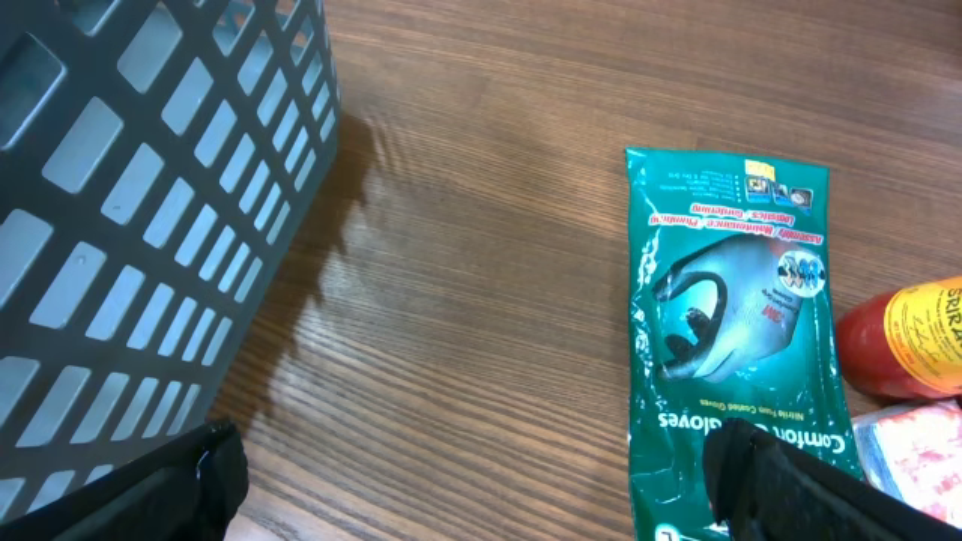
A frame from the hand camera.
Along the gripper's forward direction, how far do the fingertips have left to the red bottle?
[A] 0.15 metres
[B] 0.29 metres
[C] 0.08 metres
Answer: [A] 0.15 metres
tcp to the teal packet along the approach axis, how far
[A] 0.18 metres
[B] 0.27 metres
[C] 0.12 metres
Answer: [A] 0.18 metres
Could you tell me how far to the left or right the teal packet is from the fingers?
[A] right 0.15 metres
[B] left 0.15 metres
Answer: [A] right 0.15 metres
